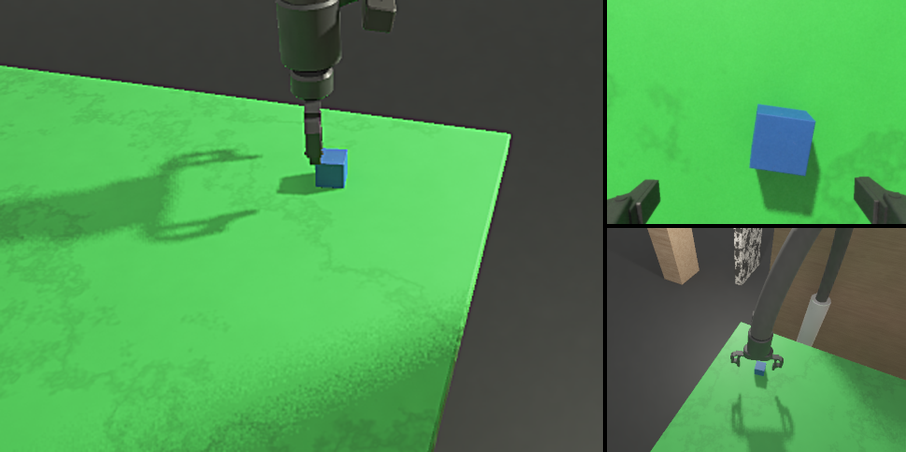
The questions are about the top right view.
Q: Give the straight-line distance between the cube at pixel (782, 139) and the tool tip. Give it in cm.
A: 3
